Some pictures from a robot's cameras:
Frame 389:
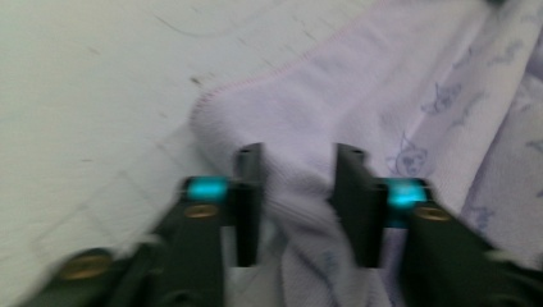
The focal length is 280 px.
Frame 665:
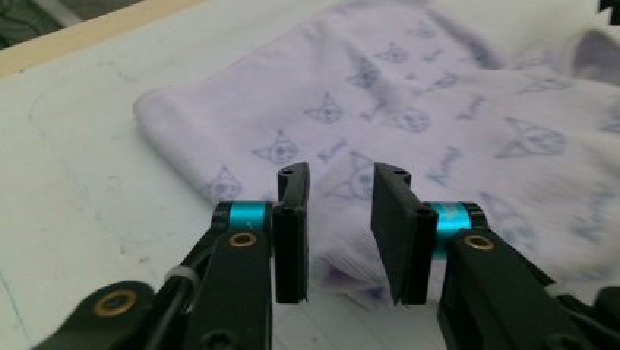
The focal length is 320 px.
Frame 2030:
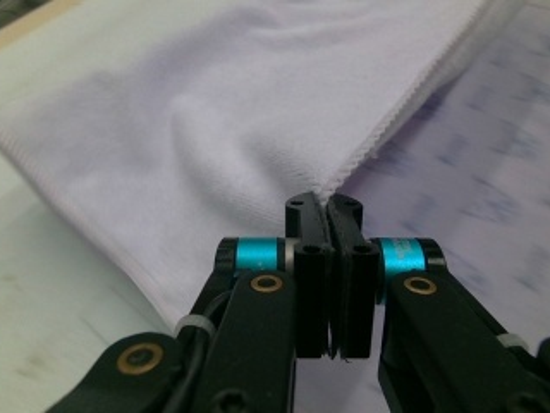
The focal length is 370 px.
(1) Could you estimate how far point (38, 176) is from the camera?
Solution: around 19.6 cm
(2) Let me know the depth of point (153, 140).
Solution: around 21.8 cm
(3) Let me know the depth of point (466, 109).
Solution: around 24.1 cm
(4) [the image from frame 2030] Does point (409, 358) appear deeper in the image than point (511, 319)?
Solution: no
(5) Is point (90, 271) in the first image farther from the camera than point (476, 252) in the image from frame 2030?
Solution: no
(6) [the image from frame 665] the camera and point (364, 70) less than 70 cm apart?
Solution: yes
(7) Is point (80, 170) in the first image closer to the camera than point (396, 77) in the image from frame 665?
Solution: yes
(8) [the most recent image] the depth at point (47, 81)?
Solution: around 30.3 cm
